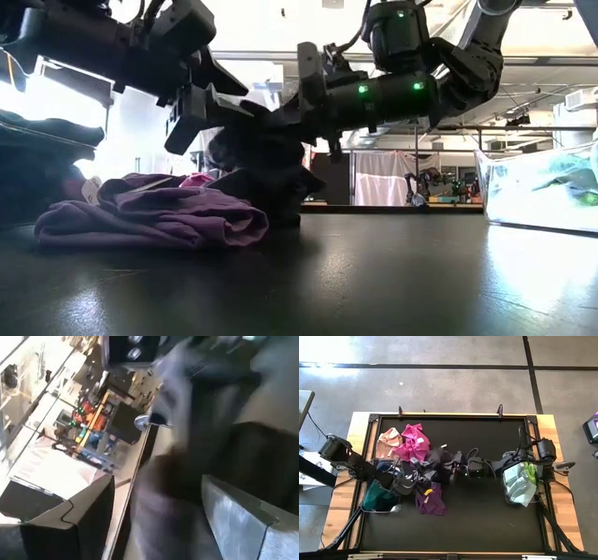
Question: How much distance separates the camera from the dark towel located at (289,460)?
Answer: Approximately 0.14 m.

Question: Report the depth value at the spot at (8,356).
Answer: Around 3.66 m.

Question: Between the dark towel located at (289,460) and the spot at (8,356), how far is it?
Answer: Approximately 4.79 m.

Question: Depth check: which is nearer the camera, the spot at (220,409) or the spot at (28,431)?
Answer: The spot at (220,409), it seems.

Question: Give me the depth of the spot at (60,408).
Answer: The spot at (60,408) sits about 4.18 m away.

